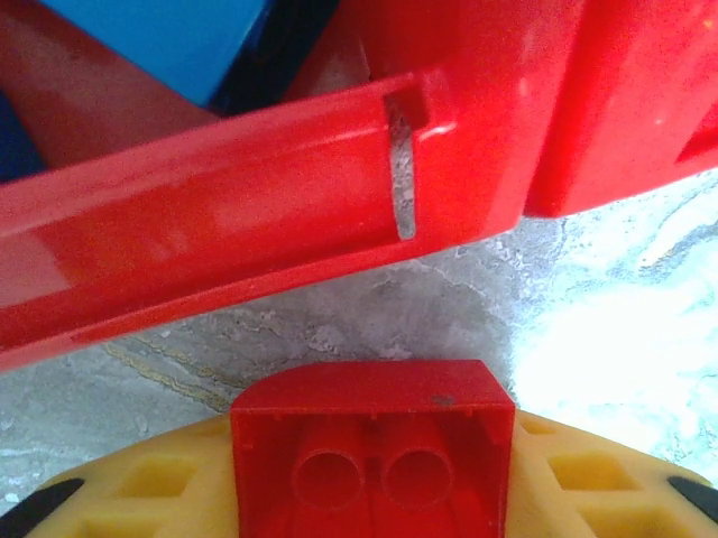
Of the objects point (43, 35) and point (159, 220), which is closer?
point (159, 220)

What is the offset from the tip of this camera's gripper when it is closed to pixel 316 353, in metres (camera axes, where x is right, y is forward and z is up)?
(-0.012, 0.002, 0.017)

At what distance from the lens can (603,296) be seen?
0.095 meters

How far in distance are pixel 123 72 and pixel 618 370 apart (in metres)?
0.120

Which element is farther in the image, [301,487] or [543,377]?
[543,377]

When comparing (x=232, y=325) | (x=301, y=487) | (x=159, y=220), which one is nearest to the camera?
(x=159, y=220)

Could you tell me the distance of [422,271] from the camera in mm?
93

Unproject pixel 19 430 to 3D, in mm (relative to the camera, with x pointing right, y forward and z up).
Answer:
(-76, 96, -36)

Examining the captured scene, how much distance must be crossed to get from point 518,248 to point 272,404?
0.058 meters

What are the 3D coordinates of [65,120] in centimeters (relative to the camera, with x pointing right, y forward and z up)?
(-5.7, 8.3, 2.8)

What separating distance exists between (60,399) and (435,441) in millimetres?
82

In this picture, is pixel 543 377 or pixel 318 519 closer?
pixel 318 519

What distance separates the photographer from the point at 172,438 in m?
0.076

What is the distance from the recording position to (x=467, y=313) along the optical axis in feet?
0.311

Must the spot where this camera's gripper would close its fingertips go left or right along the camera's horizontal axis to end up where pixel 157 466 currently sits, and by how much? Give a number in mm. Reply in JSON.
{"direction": "left", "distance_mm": 35}

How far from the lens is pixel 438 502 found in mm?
71

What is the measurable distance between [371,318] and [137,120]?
2.38 inches

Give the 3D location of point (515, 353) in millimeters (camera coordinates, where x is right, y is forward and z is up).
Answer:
(33, 97, -18)

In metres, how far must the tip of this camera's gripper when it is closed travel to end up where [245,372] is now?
0.030

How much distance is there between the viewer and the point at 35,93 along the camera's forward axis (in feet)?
0.267

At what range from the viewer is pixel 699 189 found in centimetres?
9.1

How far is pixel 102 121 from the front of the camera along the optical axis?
8.3cm

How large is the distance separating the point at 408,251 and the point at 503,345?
49 mm

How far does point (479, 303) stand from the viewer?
0.094 m

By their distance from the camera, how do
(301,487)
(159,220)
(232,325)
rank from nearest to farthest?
(159,220)
(301,487)
(232,325)

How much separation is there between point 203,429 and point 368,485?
32mm
